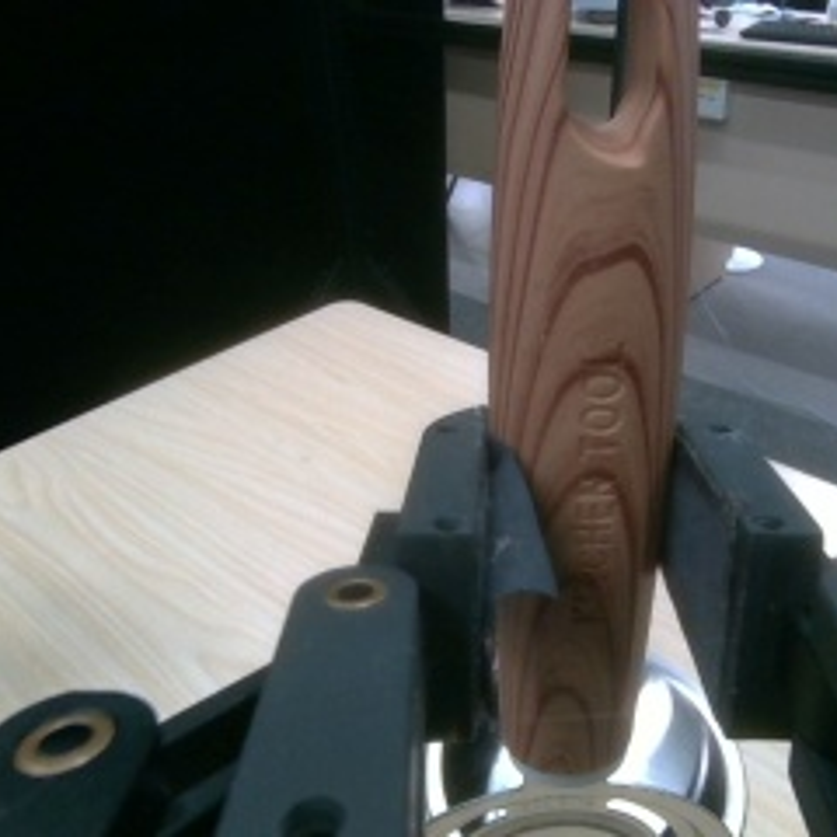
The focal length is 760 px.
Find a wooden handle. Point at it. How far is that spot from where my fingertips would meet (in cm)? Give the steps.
Where the fingertips would meet: pixel (567, 462), depth ≈ 11.2 cm
Wooden handle: pixel (594, 183), depth ≈ 8.2 cm
Forward = object depth − fingertip depth = 8.2 − 11.2 = -3.0 cm
Right of the fingertips ≈ 0.1 cm
Down from the fingertips ≈ -3.2 cm
Total distance = √(forward² + right² + down²) = √((-3.0)² + 0.1² + (-3.2)²) = 4.4 cm
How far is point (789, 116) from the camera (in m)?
1.266
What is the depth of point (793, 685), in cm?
7.7
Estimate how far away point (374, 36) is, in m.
1.242
